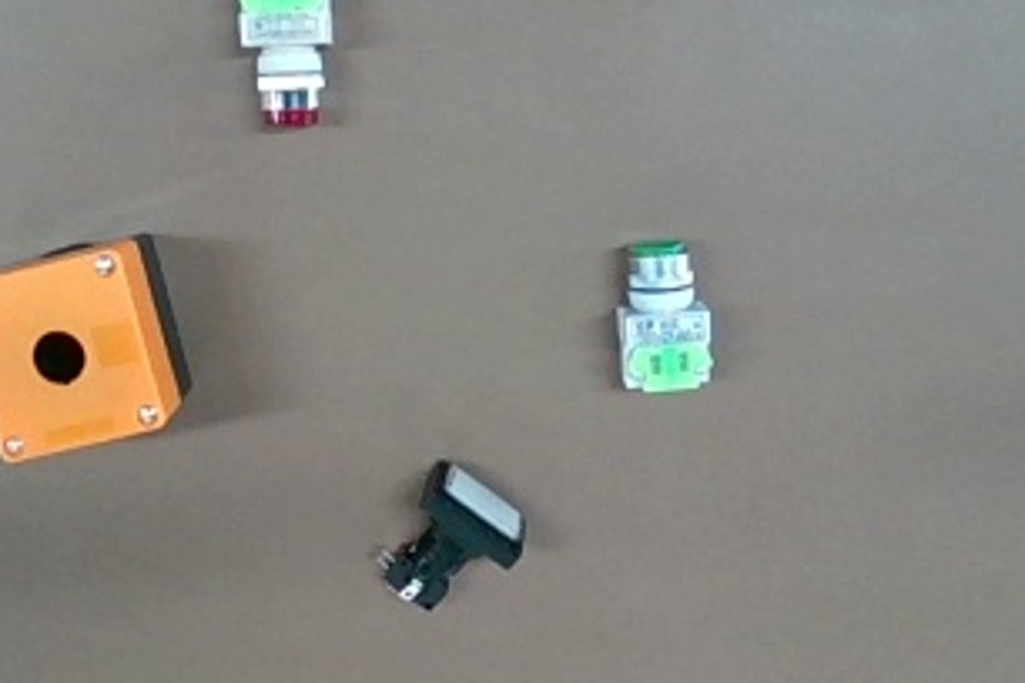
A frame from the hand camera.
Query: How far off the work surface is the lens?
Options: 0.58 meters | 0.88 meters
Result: 0.58 meters
